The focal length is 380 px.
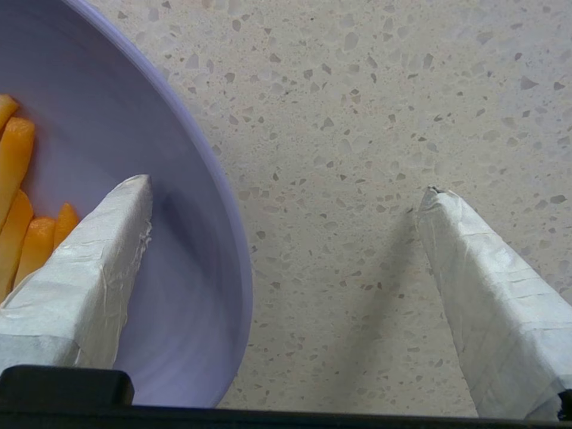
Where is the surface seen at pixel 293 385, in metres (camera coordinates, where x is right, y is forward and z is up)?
(0.003, 0.169, -0.075)

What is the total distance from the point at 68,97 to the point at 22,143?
0.021m

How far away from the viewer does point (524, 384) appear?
0.251ft

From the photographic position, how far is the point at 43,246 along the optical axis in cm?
12.8

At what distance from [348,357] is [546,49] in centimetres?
12.5

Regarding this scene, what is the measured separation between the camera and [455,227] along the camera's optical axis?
0.348 ft

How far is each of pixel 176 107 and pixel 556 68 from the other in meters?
0.111

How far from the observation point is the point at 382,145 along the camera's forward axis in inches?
4.94

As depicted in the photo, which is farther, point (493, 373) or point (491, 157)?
point (491, 157)

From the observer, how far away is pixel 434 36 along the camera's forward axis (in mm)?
113

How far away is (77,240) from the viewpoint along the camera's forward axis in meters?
0.087

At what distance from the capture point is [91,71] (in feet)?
0.367

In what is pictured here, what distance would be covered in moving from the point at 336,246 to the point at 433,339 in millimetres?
59

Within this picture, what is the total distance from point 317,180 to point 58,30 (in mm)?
91

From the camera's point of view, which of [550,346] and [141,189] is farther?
[141,189]

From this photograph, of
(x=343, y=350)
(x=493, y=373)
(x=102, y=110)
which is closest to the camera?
(x=493, y=373)

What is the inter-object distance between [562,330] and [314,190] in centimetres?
7.4

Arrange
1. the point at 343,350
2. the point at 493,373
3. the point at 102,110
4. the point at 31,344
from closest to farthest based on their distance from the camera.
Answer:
the point at 31,344 < the point at 493,373 < the point at 102,110 < the point at 343,350

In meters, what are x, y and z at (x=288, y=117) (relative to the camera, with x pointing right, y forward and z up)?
(0.000, 0.120, 0.030)

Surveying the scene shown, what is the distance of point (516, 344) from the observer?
7.9 centimetres

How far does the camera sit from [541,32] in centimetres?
11.4

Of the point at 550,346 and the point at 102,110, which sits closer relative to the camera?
the point at 550,346

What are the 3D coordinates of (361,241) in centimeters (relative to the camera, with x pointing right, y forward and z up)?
(2.6, 13.9, -1.0)
